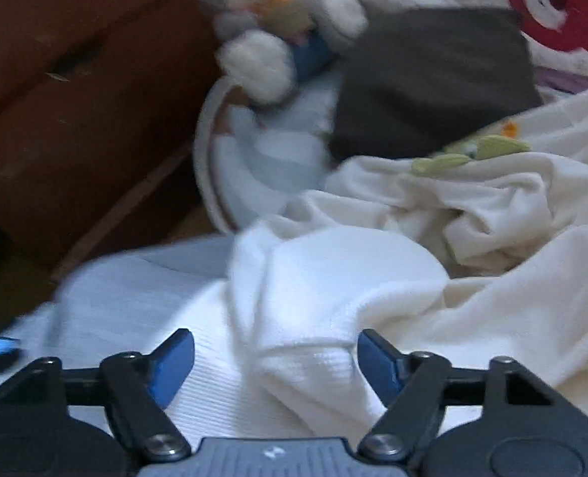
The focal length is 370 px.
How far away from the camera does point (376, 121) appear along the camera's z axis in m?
0.424

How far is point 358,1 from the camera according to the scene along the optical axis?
0.618 metres

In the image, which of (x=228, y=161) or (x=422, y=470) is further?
(x=228, y=161)

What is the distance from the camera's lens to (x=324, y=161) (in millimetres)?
519

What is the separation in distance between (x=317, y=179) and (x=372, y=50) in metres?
0.206

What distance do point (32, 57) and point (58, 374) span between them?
43.4cm

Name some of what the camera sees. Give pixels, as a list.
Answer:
- brown wooden cabinet [41,89]
- cream garment [518,219]
- white waffle-knit garment [318,300]

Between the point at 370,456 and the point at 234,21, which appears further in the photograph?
the point at 234,21

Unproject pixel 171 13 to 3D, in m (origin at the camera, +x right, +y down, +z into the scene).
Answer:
(-0.170, -0.325, 0.441)

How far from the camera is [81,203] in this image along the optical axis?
459mm

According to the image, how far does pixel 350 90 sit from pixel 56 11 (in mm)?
391

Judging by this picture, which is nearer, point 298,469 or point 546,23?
point 298,469

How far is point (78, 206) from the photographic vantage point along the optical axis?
457 millimetres

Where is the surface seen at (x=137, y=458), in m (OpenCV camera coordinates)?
(-0.030, 0.042, 0.057)

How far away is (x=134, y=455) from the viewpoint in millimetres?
58

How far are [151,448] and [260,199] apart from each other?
44.2 centimetres

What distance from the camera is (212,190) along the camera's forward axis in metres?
0.481

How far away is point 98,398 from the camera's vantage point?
3.34 inches
